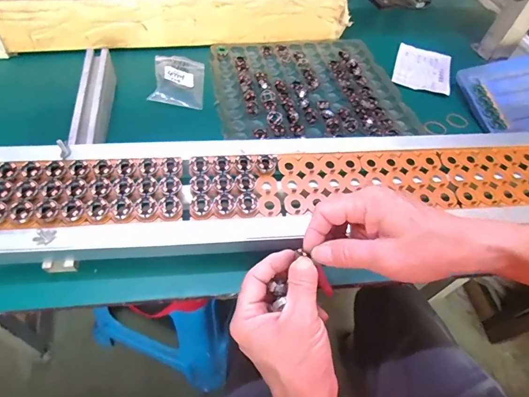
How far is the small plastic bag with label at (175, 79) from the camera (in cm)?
62.0
